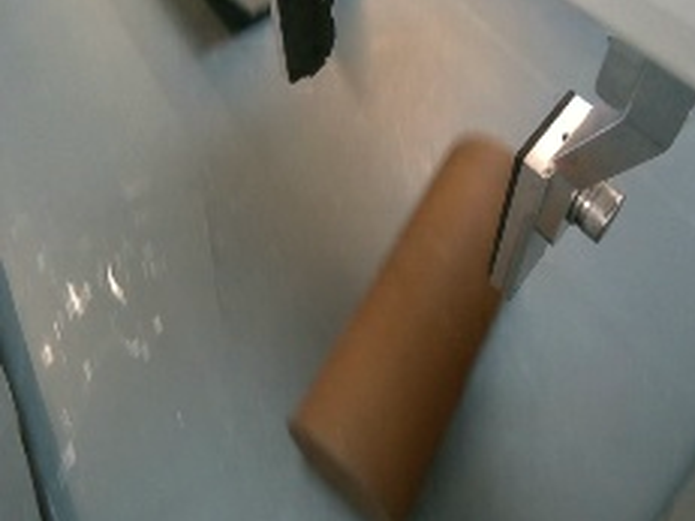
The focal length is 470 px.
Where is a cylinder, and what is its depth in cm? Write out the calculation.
Location: (374, 417)
Endpoints: (365, 299), (476, 354)
Size in the image = √((476 − 365)² + (354 − 299)²) = 124 px
True size ≈ 3.7 cm
Distance = focal length × true size / size in the image = 470 × 3.7 / 124 = 14.0 cm
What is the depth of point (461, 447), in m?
0.162
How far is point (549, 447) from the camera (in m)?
0.162
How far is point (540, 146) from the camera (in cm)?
11.2
